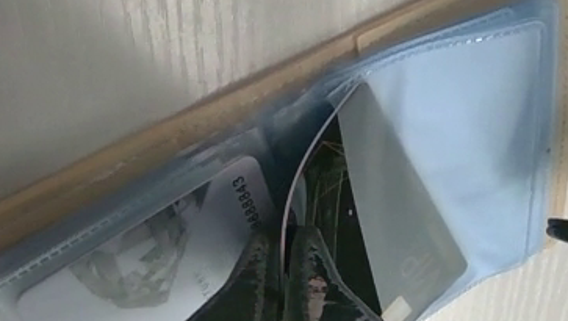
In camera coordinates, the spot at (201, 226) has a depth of 0.140 m.
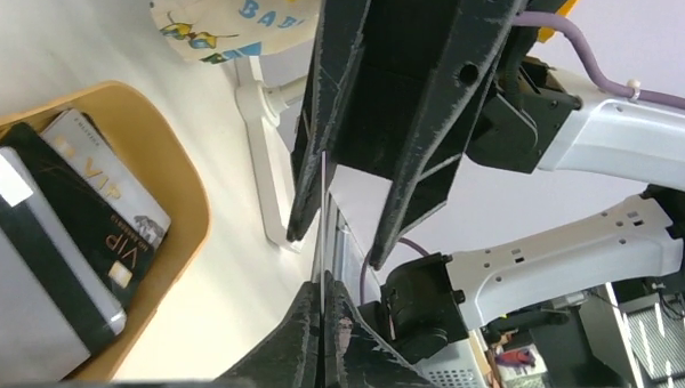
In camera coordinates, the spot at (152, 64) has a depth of 0.402 m.
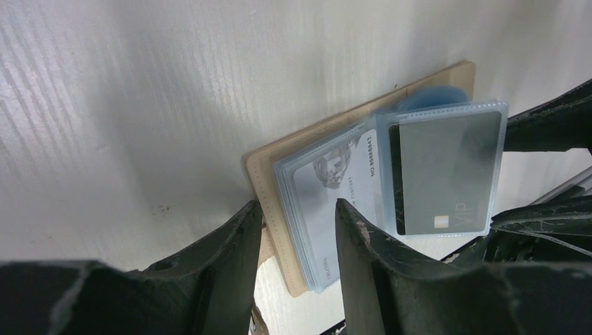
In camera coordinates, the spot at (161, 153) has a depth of 0.118 m.
